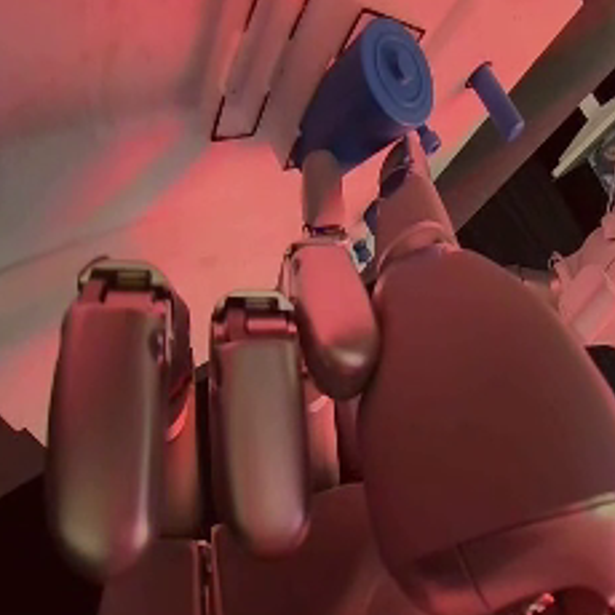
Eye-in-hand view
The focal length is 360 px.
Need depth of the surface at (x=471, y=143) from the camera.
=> 33.7 cm
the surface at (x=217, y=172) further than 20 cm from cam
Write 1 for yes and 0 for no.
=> 0
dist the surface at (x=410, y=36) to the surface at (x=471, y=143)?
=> 27.7 cm
